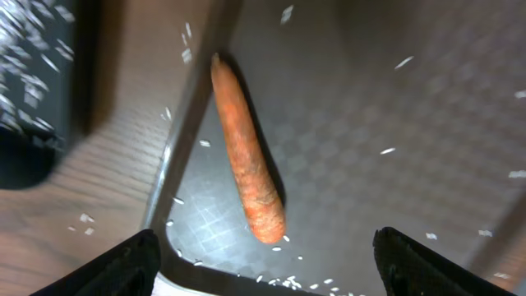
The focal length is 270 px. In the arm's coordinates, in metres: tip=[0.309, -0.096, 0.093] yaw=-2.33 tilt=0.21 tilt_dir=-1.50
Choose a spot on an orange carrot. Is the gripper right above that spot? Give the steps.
Orange carrot: pixel (256, 188)
Spot straight below the gripper: (246, 164)
Offset right in the image ≈ 0.007 m
Offset up in the image ≈ -0.016 m
Image right, in the arm's axes = (cos(yaw), sin(yaw)) = (cos(-2.33), sin(-2.33)) = (-0.688, -0.725)
Image up, in the arm's axes = (-sin(yaw), cos(yaw)) = (0.725, -0.688)
Move = offset right × image right + offset up × image up = 0.007 × (-0.688, -0.725) + (-0.016) × (0.725, -0.688) = (-0.016, 0.006) m
New position = tip + move = (0.309, -0.096) + (-0.016, 0.006) = (0.293, -0.090) m
Distance to move = √((-0.016)² + 0.006²) = 0.017 m
Lined up (within 0.02 m)? 0.017 < 0.02, so yes
